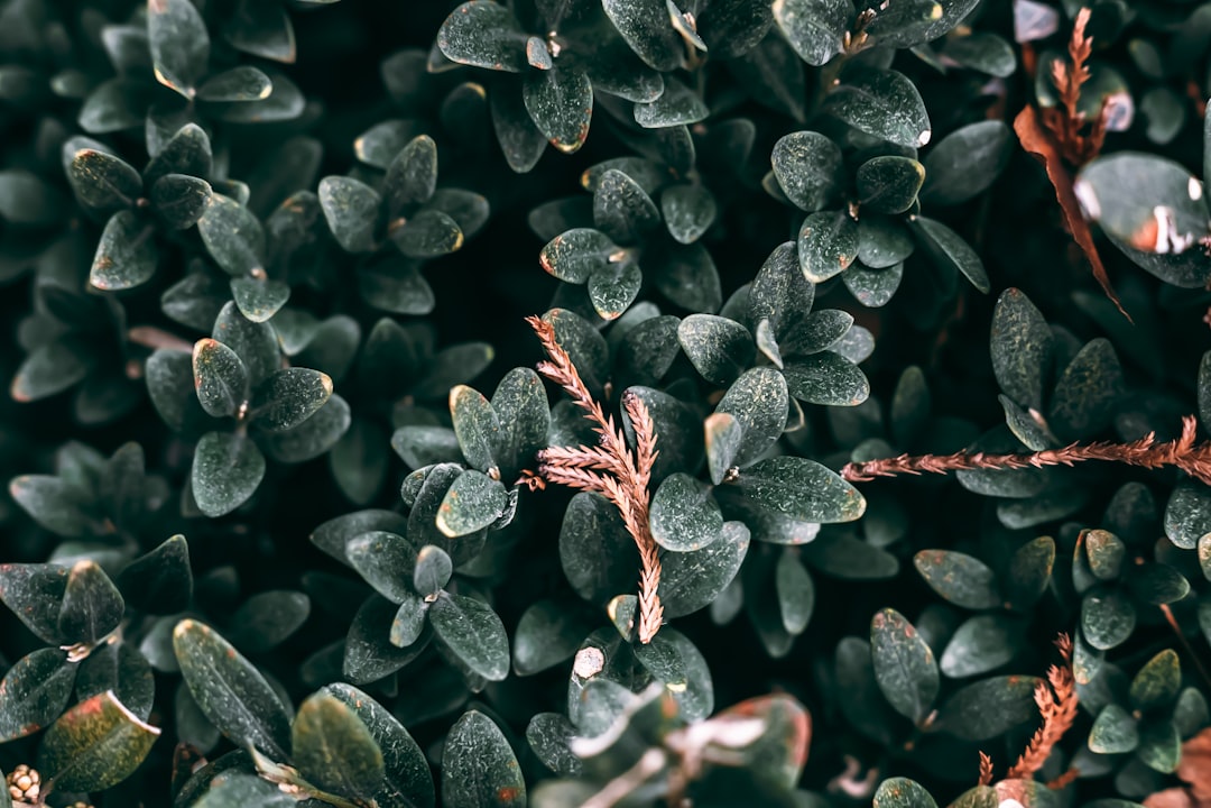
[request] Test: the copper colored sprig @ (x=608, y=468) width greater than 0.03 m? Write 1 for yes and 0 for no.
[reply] 0
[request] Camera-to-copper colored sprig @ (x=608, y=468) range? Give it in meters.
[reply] 0.224 m.
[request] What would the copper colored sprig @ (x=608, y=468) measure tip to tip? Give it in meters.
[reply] 0.047 m.
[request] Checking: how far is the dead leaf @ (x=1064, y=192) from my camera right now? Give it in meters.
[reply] 0.247 m.
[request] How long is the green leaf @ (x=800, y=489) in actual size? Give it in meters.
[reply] 0.019 m.
